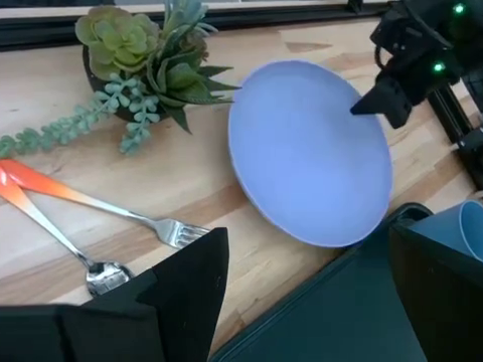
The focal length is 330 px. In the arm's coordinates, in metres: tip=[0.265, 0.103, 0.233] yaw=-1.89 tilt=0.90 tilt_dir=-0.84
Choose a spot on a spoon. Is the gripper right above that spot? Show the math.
Spoon: at (63, 241)
Where the gripper would land: (149, 292)
Offset right in the picture ≈ -0.077 m
Offset up in the picture ≈ 0.039 m
Picture right, in the arm's axes = (cos(yaw), sin(yaw)) = (cos(-1.89), sin(-1.89)) = (-0.314, -0.949)
Picture up, in the arm's axes = (-sin(yaw), cos(yaw)) = (0.949, -0.314)
Move = offset right * picture right + offset up * picture up = -0.077 * (-0.314, -0.949) + 0.039 * (0.949, -0.314) = (0.061, 0.061) m
New position = tip + move = (0.265, 0.103) + (0.061, 0.061) = (0.326, 0.164) m
Length of the move = sqrt(0.061^2 + 0.061^2) = 0.086 m
Lined up (within 0.02 m)? 0.086 >= 0.02, so no
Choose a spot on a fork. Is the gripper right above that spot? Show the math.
Fork: at (144, 221)
Where the gripper would land: (149, 292)
Offset right in the picture ≈ -0.015 m
Offset up in the picture ≈ 0.065 m
Picture right, in the arm's axes = (cos(yaw), sin(yaw)) = (cos(-1.89), sin(-1.89)) = (-0.314, -0.949)
Picture up, in the arm's axes = (-sin(yaw), cos(yaw)) = (0.949, -0.314)
Move = offset right * picture right + offset up * picture up = -0.015 * (-0.314, -0.949) + 0.065 * (0.949, -0.314) = (0.066, -0.006) m
New position = tip + move = (0.265, 0.103) + (0.066, -0.006) = (0.331, 0.097) m
Length of the move = sqrt(0.066^2 + (-0.006)^2) = 0.066 m
Lined up (within 0.02 m)? 0.066 >= 0.02, so no
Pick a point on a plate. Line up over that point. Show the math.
Plate: at (311, 151)
Where the gripper would land: (149, 292)
Offset right in the picture ≈ 0.184 m
Offset up in the picture ≈ 0.195 m
Picture right, in the arm's axes = (cos(yaw), sin(yaw)) = (cos(-1.89), sin(-1.89)) = (-0.314, -0.949)
Picture up, in the arm's axes = (-sin(yaw), cos(yaw)) = (0.949, -0.314)
Move = offset right * picture right + offset up * picture up = 0.184 * (-0.314, -0.949) + 0.195 * (0.949, -0.314) = (0.127, -0.236) m
New position = tip + move = (0.265, 0.103) + (0.127, -0.236) = (0.392, -0.133) m
Length of the move = sqrt(0.127^2 + (-0.236)^2) = 0.268 m
Lined up to begin with (within 0.02 m)? 0.268 >= 0.02, so no
